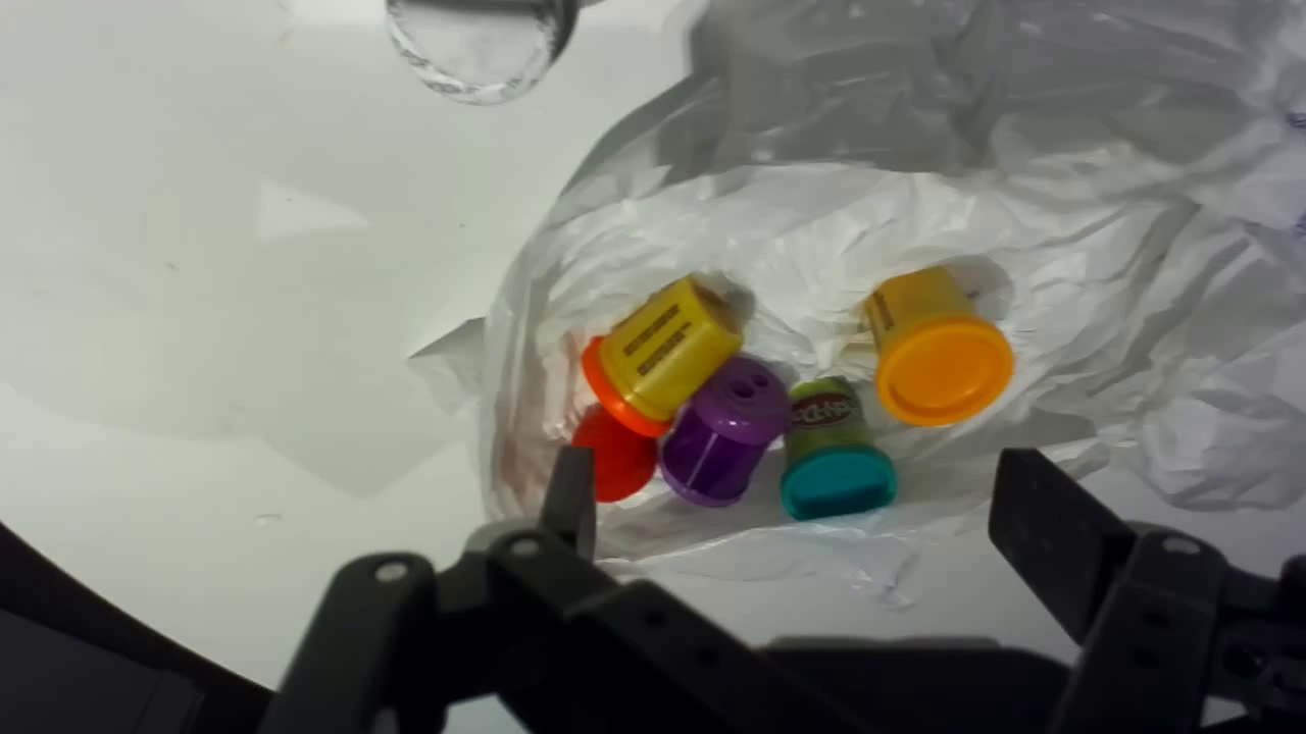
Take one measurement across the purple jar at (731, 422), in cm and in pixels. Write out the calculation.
True size ~ 7.2 cm
Opposite edges: (683, 496), (769, 366)
Apparent size = sqrt((769 - 683)**2 + (496 - 366)**2) = 156 px
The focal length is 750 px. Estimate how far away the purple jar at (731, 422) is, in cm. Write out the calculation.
Depth = focal length * true size / apparent size = 750 * 7.2 / 156 = 34.6 cm
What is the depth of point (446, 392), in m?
0.363
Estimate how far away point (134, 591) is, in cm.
47.0
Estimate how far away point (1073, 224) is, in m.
0.301
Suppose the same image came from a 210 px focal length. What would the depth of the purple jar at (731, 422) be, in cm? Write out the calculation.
Depth = focal length * true size / apparent size = 210 * 7.2 / 156 = 9.7 cm
